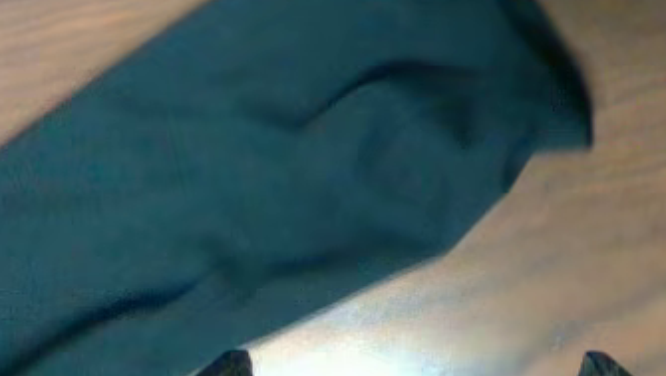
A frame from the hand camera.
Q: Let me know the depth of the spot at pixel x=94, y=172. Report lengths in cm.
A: The camera is 27.9 centimeters from the spot at pixel x=94, y=172.
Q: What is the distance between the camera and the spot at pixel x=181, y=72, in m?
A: About 0.269 meters from the camera.
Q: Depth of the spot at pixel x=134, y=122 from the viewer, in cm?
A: 27.4 centimeters or so.
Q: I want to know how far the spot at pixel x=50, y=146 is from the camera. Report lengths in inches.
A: The depth is 11.1 inches.
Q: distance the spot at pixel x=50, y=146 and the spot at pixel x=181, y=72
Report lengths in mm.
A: It comes to 64 millimeters.
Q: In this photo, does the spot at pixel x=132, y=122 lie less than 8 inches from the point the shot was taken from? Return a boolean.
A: False
